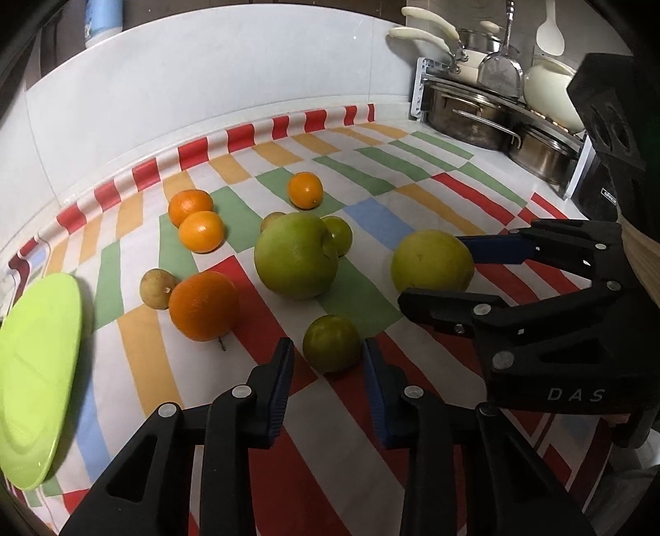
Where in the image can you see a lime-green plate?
(33, 371)

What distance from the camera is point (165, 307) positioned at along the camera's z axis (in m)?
0.14

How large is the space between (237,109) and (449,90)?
40.3cm

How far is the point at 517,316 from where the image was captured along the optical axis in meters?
0.07

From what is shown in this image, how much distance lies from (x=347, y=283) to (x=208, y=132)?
313mm

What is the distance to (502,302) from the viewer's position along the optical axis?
7.8cm

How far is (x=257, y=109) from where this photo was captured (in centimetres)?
32.1

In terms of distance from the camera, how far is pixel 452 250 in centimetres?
12.1

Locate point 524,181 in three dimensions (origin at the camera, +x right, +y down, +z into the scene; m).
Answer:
(0.355, -0.179, 0.328)

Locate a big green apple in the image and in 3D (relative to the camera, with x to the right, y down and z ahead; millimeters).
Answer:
(295, 261), at (-16, -10, 127)

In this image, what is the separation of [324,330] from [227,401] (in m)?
0.06

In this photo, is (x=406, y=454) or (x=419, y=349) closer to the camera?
(x=406, y=454)

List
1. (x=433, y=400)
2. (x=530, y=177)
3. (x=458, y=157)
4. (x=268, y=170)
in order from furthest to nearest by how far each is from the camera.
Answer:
(x=530, y=177), (x=458, y=157), (x=268, y=170), (x=433, y=400)

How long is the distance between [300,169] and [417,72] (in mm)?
418

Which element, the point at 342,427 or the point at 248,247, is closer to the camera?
the point at 342,427

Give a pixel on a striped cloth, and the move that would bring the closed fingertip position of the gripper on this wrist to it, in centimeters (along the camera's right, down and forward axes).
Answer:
[371, 231], offset (3.6, -7.4, 7.0)

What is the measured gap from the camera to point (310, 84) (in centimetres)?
33.8

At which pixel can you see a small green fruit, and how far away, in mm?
[331,343], 113 mm

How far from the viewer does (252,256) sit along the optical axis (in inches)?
7.10

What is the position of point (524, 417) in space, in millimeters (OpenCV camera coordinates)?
(116, 81, 99)

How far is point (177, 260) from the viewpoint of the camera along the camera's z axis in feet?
0.58
